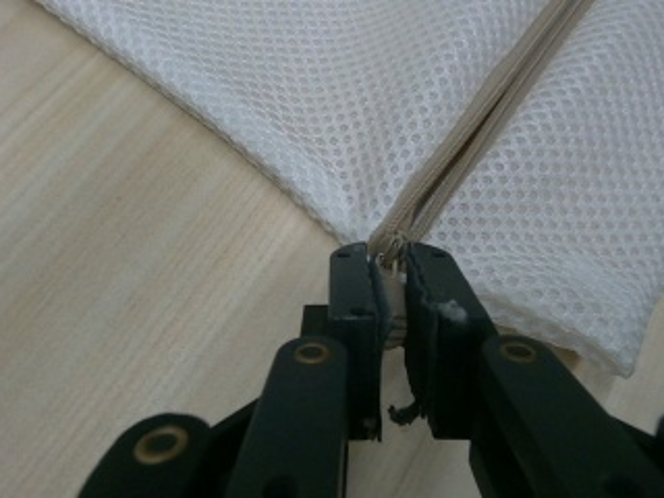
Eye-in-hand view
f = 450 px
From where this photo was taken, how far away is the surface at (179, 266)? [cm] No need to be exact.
Somewhere near 15 centimeters.
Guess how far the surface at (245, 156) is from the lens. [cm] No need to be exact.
The surface at (245, 156) sits about 16 centimeters away.
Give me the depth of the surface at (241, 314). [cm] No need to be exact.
Maybe 14 centimeters.
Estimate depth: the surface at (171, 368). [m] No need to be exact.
0.14 meters or so.
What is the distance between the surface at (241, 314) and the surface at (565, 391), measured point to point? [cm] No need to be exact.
It's about 10 centimeters.
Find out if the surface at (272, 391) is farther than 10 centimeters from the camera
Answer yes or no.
No.
